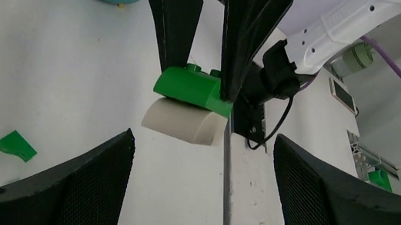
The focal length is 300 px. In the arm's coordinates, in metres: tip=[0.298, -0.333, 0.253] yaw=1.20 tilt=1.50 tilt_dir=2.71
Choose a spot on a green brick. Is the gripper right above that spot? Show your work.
Green brick: pixel (192, 89)
Going straight down, the gripper lands at: (200, 138)
Gap right in the picture ~ -0.010 m
Gap up in the picture ~ 0.023 m
Picture right, in the arm's axes = (cos(yaw), sin(yaw)) = (cos(1.20), sin(1.20)) = (0.362, 0.932)
Picture up, in the arm's axes = (-sin(yaw), cos(yaw)) = (-0.932, 0.362)
Move = gap right * picture right + gap up * picture up = -0.010 * (0.362, 0.932) + 0.023 * (-0.932, 0.362) = (-0.025, -0.001) m
New position = tip + move = (0.298, -0.333) + (-0.025, -0.001) = (0.273, -0.334) m
Length of the move = sqrt((-0.025)**2 + (-0.001)**2) = 0.025 m
Lined up (within 0.02 m)? 0.025 >= 0.02, so no
